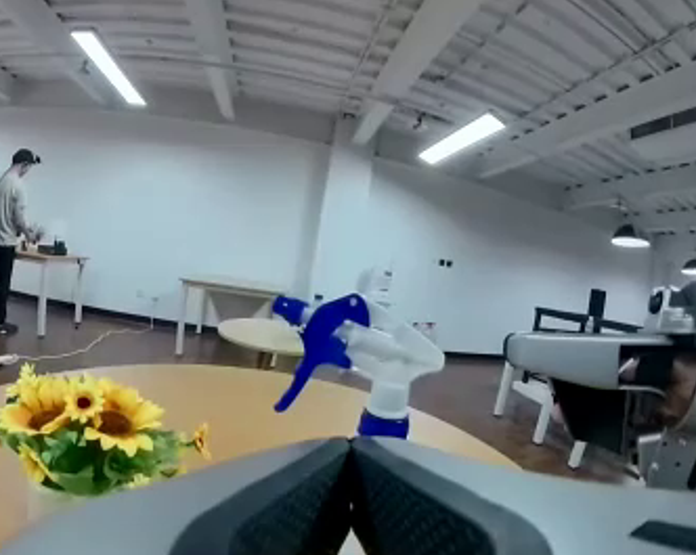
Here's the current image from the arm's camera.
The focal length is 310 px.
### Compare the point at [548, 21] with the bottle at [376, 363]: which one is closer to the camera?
bottle at [376, 363]

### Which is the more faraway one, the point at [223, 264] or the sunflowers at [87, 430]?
point at [223, 264]

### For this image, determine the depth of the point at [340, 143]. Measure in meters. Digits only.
4.015

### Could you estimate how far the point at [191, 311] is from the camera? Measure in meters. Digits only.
3.740

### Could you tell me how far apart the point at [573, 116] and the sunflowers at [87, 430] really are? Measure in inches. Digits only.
168.6

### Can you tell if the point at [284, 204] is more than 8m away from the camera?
No.

